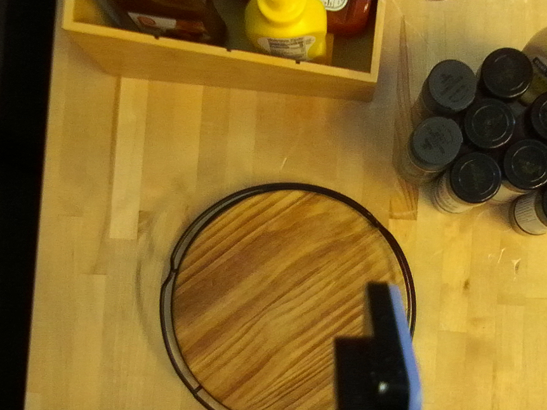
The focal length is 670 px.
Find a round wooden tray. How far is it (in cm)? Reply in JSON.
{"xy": [278, 256], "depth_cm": 64.8}
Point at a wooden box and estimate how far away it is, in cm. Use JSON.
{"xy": [134, 54], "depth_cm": 60.6}
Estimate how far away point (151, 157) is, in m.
0.679
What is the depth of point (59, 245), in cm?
67.8
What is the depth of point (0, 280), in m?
0.868
